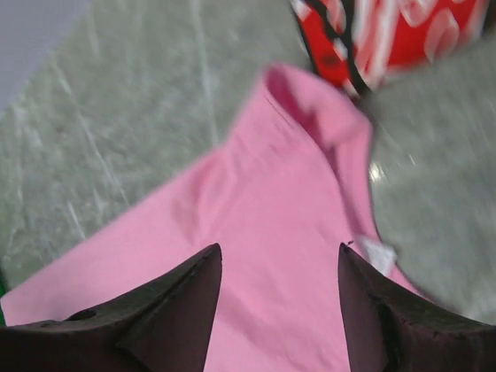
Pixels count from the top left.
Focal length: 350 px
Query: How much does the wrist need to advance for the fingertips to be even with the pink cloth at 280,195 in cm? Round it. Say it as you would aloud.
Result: eleven centimetres
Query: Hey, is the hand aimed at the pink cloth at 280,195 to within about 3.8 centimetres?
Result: no
